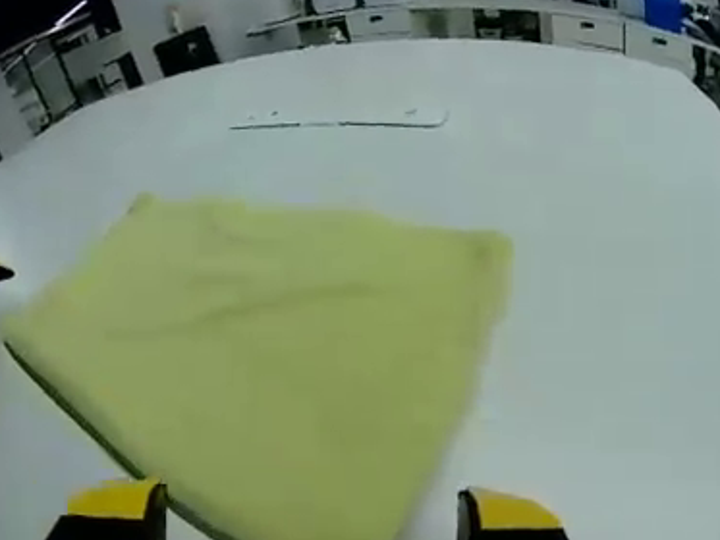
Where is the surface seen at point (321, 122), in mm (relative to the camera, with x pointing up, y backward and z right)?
(186, -488, -44)

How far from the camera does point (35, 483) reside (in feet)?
0.498

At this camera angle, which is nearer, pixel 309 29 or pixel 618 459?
pixel 618 459

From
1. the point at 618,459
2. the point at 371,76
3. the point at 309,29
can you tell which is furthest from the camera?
the point at 309,29

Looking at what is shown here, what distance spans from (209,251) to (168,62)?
2672 mm

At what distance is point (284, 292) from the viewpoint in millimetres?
244

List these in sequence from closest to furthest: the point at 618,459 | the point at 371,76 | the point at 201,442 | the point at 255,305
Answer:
the point at 618,459, the point at 201,442, the point at 255,305, the point at 371,76

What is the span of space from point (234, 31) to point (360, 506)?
2857mm

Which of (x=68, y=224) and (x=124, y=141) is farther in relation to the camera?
(x=124, y=141)

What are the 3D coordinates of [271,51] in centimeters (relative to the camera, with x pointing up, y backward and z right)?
(157.2, -255.5, -57.6)

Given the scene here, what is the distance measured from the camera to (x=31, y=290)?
309mm

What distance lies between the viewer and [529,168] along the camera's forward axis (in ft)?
1.093

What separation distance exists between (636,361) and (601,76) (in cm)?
62.4

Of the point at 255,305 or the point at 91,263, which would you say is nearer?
the point at 255,305

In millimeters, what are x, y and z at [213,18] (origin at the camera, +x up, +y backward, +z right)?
(1650, -2139, -871)

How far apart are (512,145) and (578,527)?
34.2 cm

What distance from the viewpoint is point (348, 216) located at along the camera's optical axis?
301 millimetres

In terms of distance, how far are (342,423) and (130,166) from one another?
0.526m

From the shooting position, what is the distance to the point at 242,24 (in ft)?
7.642

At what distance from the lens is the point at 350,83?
0.621 metres

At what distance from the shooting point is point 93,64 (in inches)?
173.05

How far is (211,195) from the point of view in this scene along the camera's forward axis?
14.78 inches

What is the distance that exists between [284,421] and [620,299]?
0.658ft
